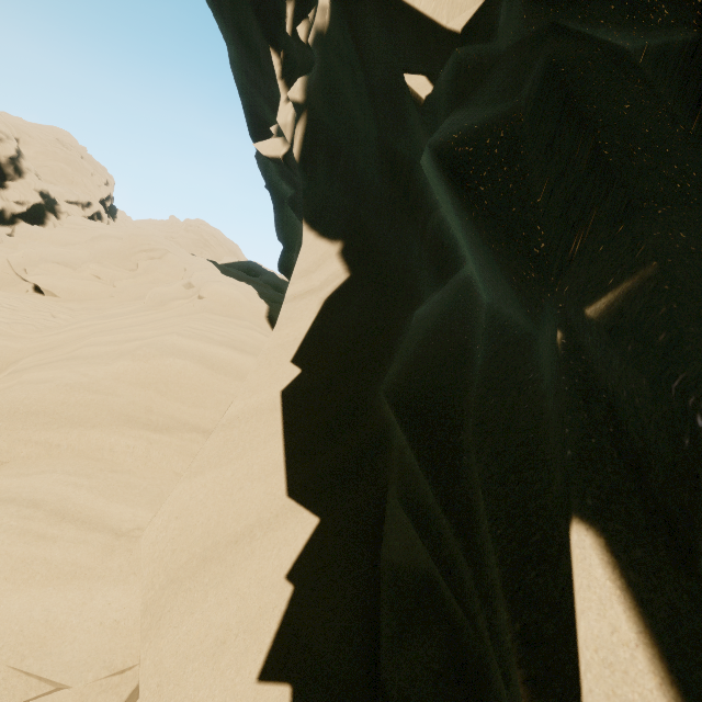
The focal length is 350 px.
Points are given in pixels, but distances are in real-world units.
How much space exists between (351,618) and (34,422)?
4649 millimetres

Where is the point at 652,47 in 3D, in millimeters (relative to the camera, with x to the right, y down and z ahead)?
(1266, -1275, 1476)

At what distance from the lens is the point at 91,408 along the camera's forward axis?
16.3 feet

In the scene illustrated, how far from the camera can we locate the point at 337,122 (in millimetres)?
6445

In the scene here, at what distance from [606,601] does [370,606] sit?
252cm

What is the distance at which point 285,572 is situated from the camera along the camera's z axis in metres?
2.85

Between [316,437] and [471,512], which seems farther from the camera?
[316,437]

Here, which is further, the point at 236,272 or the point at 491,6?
the point at 236,272

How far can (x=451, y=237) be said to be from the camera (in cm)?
401

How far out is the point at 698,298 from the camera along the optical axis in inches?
27.4

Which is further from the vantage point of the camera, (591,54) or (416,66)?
(416,66)

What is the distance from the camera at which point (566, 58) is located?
141 centimetres

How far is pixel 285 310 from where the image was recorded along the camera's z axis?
5.32 m

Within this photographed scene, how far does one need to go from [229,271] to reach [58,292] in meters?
12.5

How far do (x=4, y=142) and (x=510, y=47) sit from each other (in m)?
53.1

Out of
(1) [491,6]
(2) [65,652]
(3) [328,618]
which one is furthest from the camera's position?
(1) [491,6]

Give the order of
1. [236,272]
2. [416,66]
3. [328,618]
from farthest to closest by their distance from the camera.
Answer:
[236,272] → [416,66] → [328,618]

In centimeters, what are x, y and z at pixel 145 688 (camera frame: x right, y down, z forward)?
(-153, 251, 262)

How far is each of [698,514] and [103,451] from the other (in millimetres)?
5800

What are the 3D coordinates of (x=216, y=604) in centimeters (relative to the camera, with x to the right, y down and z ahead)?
(-106, 201, 278)

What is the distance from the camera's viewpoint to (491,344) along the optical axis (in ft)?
5.16

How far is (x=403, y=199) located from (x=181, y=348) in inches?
187

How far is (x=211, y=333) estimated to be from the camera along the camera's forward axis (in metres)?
7.66
